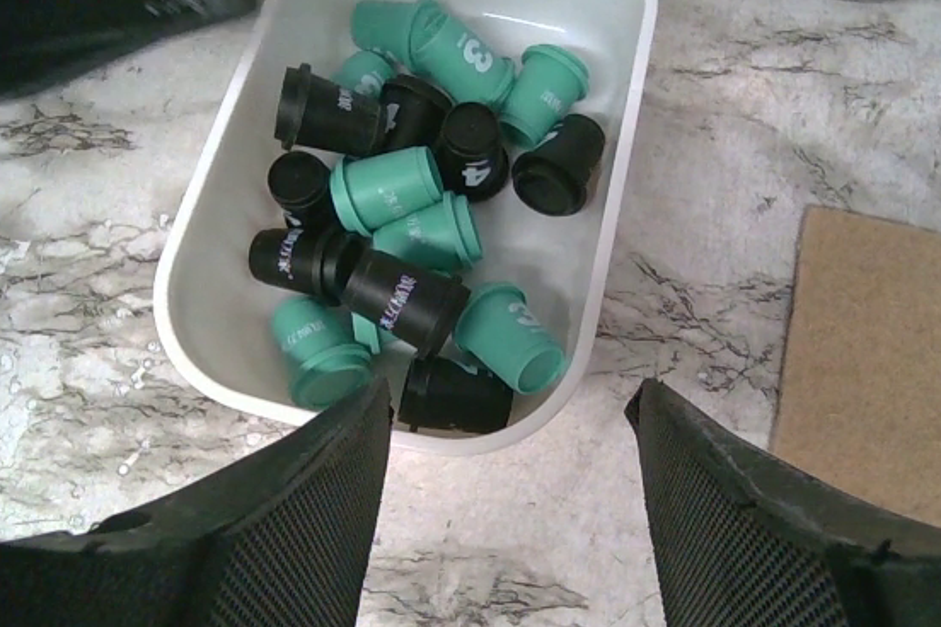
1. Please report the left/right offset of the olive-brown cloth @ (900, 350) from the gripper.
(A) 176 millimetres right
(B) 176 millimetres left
(A) 176 millimetres right
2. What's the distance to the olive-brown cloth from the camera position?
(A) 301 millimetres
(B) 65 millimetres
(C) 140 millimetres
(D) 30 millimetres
(A) 301 millimetres
